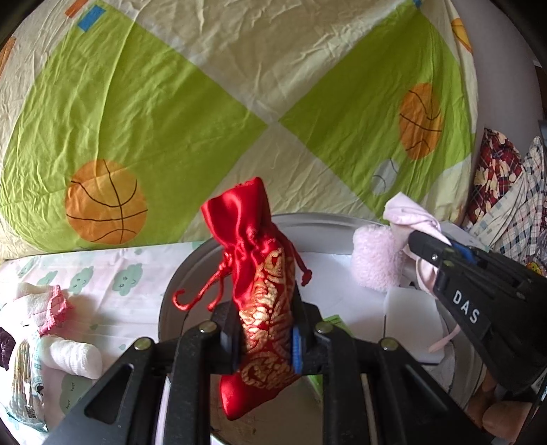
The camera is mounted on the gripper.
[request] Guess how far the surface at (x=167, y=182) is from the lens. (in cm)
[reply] About 25.7 centimeters.
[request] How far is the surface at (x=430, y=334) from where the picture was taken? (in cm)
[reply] Roughly 13.1 centimeters from the viewpoint.
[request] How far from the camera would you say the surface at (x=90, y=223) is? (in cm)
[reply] The surface at (x=90, y=223) sits about 24.0 centimeters away.
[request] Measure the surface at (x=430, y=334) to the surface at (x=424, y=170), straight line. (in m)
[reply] Estimated: 0.351 meters.
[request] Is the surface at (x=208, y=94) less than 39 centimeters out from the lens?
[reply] yes
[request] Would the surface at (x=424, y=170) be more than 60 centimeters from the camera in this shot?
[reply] no
